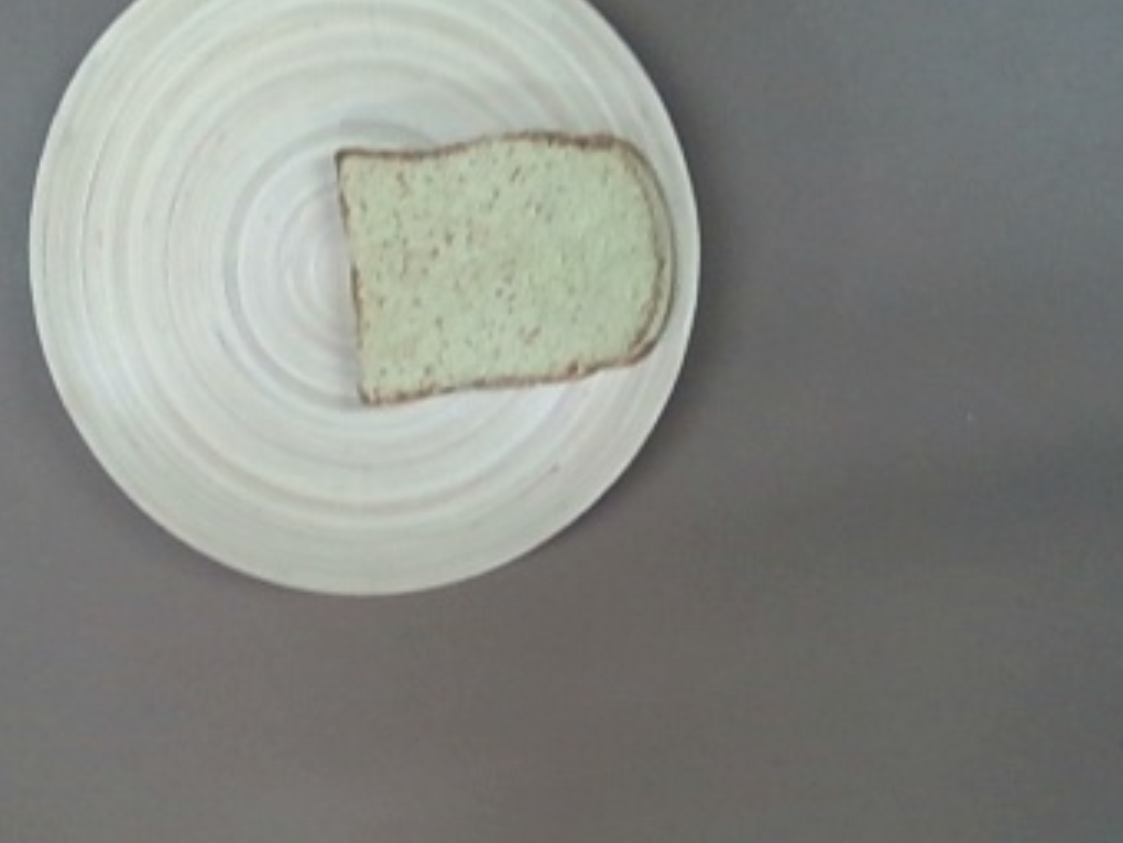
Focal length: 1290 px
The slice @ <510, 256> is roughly 14 centimetres across.
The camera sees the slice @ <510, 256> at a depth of 56 centimetres.
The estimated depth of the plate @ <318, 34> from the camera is 56 centimetres.
